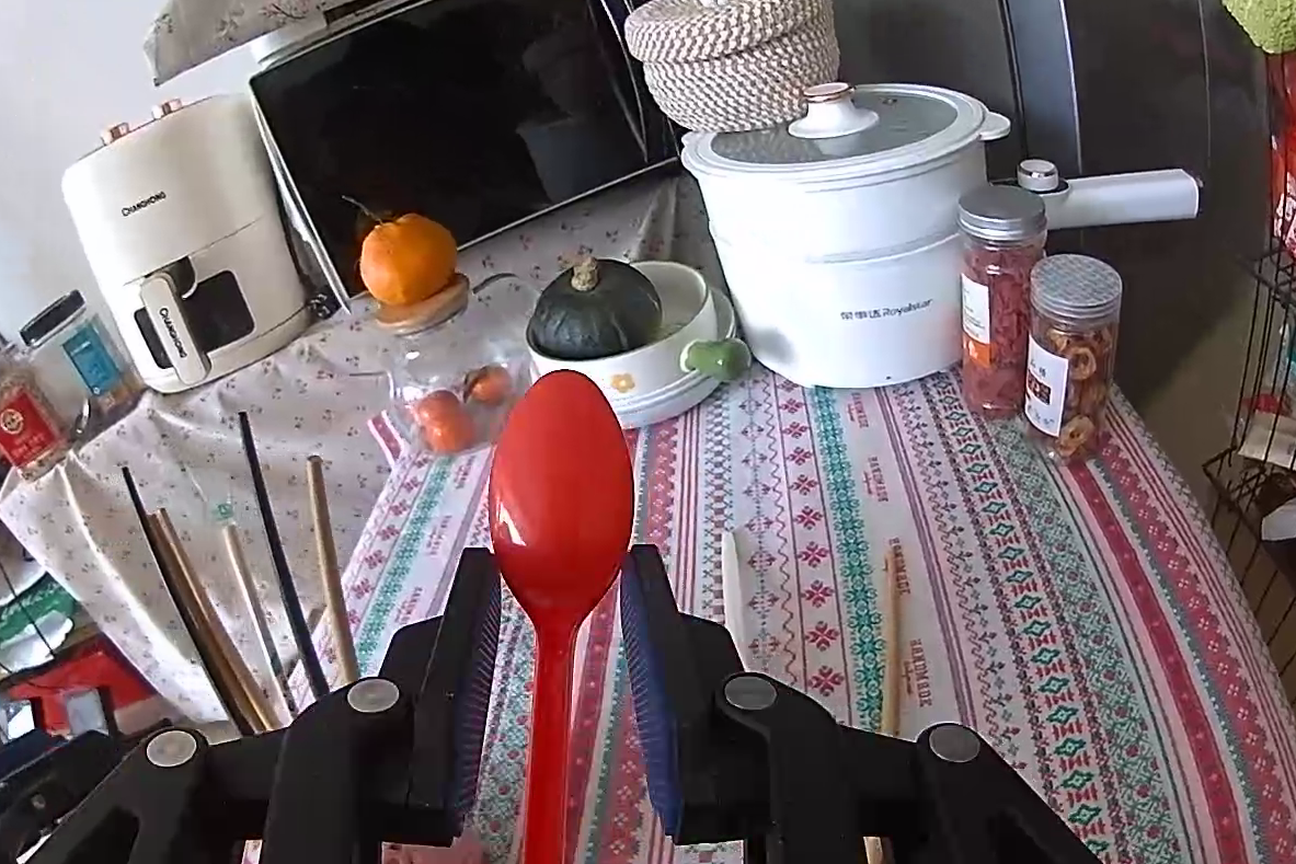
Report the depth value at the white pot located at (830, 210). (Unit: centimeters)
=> Around 37.3 centimeters.
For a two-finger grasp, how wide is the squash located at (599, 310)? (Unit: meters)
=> Something like 0.095 meters.
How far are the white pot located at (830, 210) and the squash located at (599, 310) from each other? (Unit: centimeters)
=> Roughly 18.4 centimeters in a straight line.
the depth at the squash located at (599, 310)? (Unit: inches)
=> That's 19.2 inches.
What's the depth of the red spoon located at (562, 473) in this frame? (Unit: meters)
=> Roughly 0.124 meters.
